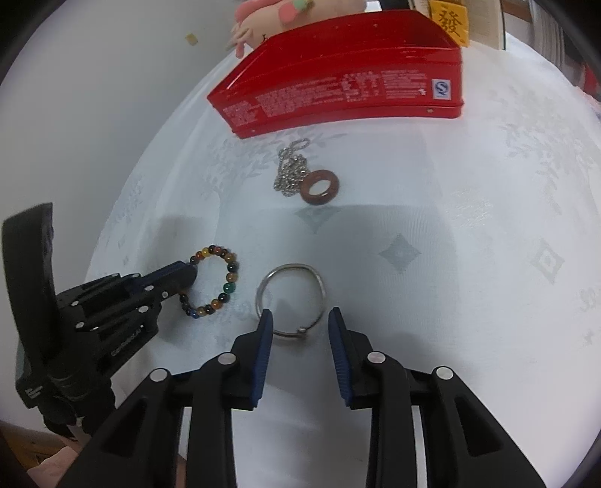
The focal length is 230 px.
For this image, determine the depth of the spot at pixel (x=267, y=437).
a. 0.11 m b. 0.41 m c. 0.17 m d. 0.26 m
a
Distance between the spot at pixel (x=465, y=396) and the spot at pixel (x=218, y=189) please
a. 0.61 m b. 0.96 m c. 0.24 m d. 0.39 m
c
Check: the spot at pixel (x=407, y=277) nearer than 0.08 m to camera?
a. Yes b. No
b
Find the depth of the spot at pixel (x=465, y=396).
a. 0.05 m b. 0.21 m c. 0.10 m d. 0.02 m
a
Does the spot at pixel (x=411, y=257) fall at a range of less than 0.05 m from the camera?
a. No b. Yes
a
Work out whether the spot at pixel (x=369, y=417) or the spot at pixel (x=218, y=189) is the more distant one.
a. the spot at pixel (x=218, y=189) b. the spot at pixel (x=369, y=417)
a
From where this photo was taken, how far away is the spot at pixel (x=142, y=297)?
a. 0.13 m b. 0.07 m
a
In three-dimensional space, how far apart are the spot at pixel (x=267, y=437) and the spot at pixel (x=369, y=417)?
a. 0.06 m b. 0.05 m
a
